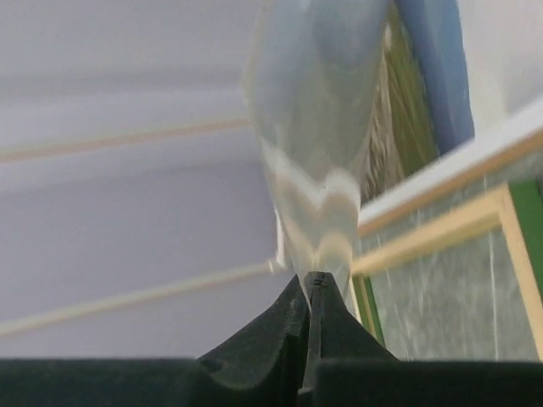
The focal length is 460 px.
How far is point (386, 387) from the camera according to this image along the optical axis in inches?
1.21

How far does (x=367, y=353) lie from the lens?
0.256 feet

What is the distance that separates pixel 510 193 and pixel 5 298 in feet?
3.197

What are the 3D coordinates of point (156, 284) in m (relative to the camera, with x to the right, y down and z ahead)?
(-0.236, 0.169, 0.986)

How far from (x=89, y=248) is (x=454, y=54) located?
0.873 metres

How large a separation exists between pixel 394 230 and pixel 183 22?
37.4cm

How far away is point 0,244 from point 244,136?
1.734ft

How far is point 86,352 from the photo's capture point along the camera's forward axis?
0.932 m

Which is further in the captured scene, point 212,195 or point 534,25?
point 212,195

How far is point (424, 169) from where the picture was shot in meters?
0.366

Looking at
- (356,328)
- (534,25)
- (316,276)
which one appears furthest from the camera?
(534,25)

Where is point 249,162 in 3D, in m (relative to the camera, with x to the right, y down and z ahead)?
(-0.048, -0.094, 1.090)

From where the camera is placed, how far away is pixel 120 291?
0.974 meters

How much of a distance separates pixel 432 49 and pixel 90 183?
86.8cm

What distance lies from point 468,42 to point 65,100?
2.004 feet

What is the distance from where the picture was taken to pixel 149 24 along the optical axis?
1.948 feet

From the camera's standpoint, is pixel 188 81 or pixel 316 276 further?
pixel 188 81

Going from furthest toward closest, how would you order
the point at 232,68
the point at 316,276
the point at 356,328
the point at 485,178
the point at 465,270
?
the point at 232,68 > the point at 465,270 > the point at 485,178 > the point at 316,276 > the point at 356,328

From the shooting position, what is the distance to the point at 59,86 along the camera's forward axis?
68.8 cm

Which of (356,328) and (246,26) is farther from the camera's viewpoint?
(246,26)

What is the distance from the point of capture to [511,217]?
0.245m

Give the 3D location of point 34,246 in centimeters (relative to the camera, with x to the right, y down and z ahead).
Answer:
(-47.2, 8.7, 98.3)

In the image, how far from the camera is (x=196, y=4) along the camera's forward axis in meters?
0.571
